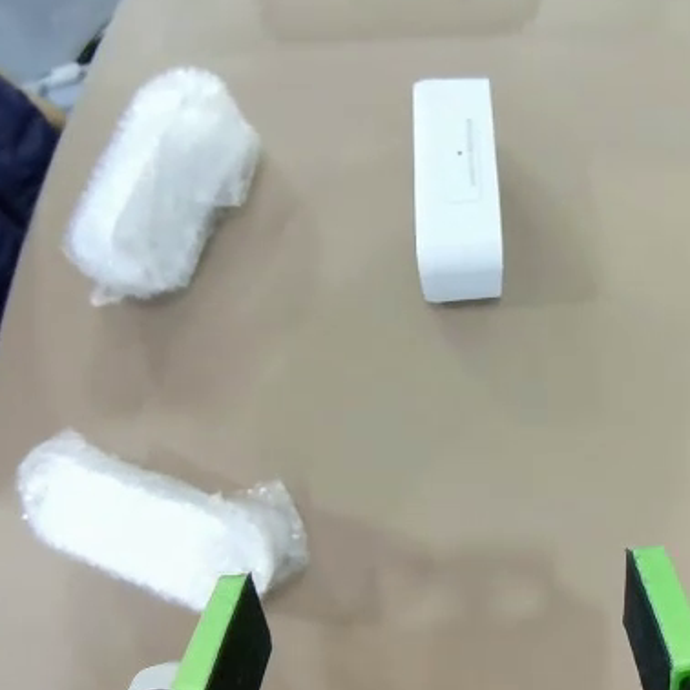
Input: What does the bare clock measure across?
1) 2.8 centimeters
2) 1.7 centimeters
3) 4.7 centimeters
Output: 3)
Input: Range to the wrapped clocks?
1) 32.1 centimeters
2) 67.8 centimeters
3) 7.2 centimeters
4) 15.2 centimeters
Output: 1)
Input: The bare clock near x=457, y=188 from the wrapped clocks near x=156, y=528, distance?
1) 50.8 centimeters
2) 24.6 centimeters
Output: 2)
